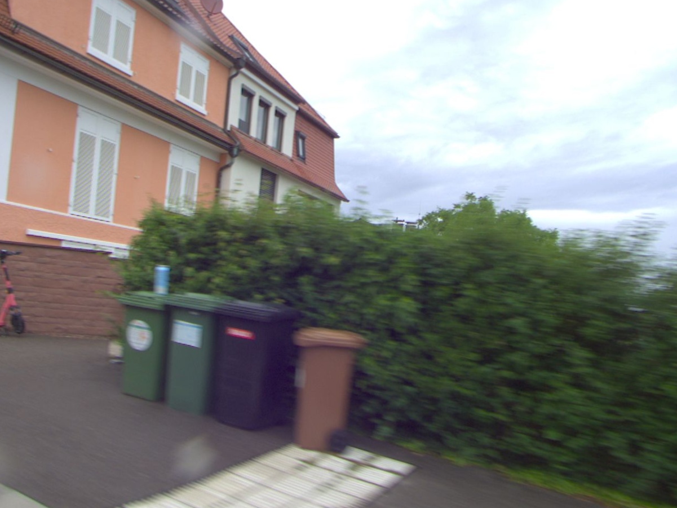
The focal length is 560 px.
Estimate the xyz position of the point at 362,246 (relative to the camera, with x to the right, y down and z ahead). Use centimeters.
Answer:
(21, -6, 514)

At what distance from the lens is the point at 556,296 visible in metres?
4.61

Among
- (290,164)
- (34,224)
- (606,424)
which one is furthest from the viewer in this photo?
(290,164)

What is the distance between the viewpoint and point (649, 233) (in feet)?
15.2

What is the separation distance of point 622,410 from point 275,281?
3.18 meters

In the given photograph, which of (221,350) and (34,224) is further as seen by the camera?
(34,224)

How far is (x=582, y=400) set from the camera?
4488 millimetres

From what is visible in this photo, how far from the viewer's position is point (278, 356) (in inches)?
188

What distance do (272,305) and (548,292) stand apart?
2521mm

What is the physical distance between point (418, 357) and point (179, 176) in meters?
13.9

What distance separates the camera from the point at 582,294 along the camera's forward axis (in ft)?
15.2

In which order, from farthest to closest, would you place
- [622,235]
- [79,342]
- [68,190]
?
[68,190], [79,342], [622,235]

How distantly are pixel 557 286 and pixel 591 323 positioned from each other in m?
0.38

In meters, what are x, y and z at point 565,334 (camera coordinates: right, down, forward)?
(1.95, 0.67, 4.91)

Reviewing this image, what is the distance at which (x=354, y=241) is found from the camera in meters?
5.02

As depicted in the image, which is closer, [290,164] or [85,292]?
[85,292]

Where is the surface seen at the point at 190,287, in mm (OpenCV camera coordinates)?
(-1555, 340, 5747)

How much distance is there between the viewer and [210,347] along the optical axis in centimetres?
492

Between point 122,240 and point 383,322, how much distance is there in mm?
12022

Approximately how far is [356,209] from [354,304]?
36.2 inches

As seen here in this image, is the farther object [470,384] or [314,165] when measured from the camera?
[314,165]

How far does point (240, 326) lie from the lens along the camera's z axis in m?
4.69

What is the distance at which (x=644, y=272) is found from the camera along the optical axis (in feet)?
15.0
